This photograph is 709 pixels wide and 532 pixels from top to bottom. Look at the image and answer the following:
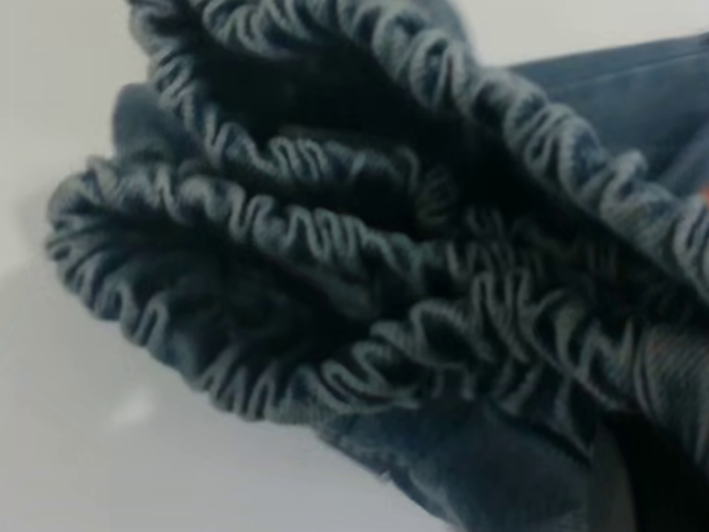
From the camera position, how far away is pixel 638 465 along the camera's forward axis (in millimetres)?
106

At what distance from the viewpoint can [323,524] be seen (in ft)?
0.988

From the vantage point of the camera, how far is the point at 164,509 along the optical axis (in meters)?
0.285

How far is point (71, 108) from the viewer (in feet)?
1.019

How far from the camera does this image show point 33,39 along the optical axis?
12.27 inches

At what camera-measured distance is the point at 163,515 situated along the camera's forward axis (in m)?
0.285

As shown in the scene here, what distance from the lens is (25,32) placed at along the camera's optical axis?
1.022 feet

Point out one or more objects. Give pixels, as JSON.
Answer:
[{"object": "gathered waistband", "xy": [374, 292]}]

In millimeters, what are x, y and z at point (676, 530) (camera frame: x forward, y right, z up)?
(91, 37, -30)

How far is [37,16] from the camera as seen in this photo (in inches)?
12.39

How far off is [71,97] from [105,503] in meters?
0.151

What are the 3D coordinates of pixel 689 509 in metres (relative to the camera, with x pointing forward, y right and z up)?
(0.096, 0.040, -0.029)
